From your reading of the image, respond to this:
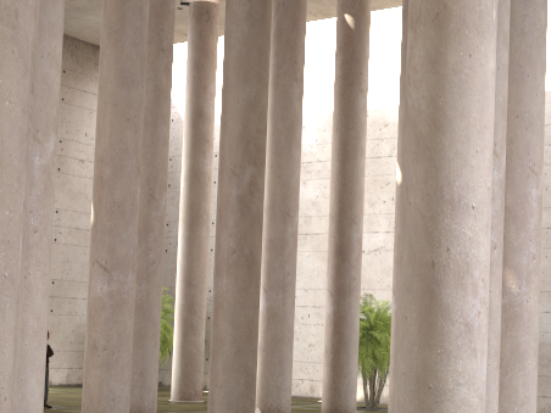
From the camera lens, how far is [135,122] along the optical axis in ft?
59.9

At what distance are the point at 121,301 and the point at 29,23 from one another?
28.8 ft

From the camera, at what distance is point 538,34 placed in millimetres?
16854

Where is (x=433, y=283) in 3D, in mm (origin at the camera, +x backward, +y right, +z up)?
(-9276, 1357, -662)

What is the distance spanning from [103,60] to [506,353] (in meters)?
8.21

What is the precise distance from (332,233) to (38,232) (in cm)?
1051

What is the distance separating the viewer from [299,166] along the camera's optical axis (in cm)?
2429

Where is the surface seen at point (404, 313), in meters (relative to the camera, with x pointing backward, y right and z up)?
(-9.45, 1.13, -0.94)

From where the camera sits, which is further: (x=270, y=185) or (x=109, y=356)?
(x=270, y=185)

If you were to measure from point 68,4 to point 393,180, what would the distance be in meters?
10.1

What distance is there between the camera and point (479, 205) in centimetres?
941

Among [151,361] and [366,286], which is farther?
[366,286]

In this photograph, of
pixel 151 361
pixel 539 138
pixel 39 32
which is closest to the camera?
pixel 39 32

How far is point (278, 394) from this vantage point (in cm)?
2345

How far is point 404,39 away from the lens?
22372mm

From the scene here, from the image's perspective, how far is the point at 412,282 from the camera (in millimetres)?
9394

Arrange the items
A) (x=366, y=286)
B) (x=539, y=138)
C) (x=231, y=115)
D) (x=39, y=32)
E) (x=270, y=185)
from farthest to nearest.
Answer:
(x=366, y=286)
(x=270, y=185)
(x=231, y=115)
(x=539, y=138)
(x=39, y=32)

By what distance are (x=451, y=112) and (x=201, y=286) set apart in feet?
60.9

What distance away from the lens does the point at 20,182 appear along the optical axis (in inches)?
373

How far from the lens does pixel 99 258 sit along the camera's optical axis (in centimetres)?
1790

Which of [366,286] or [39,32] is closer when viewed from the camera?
[39,32]

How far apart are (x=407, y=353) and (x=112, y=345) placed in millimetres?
9249

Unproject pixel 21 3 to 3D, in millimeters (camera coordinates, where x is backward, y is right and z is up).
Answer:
(-9556, -2219, 1770)
